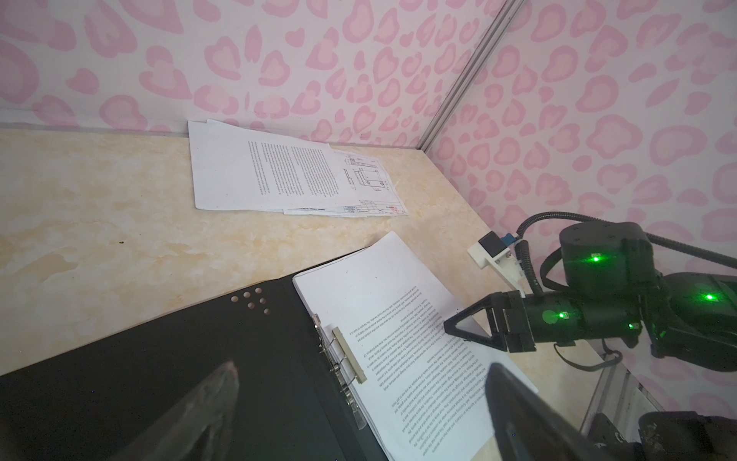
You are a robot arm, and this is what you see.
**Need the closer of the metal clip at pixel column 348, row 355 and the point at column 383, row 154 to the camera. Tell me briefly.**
Closer: the metal clip at pixel column 348, row 355

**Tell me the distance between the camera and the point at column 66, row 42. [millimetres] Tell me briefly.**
That's 338 millimeters.

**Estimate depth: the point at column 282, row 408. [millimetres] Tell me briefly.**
275 millimeters from the camera.

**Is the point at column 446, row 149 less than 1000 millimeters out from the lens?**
Yep.

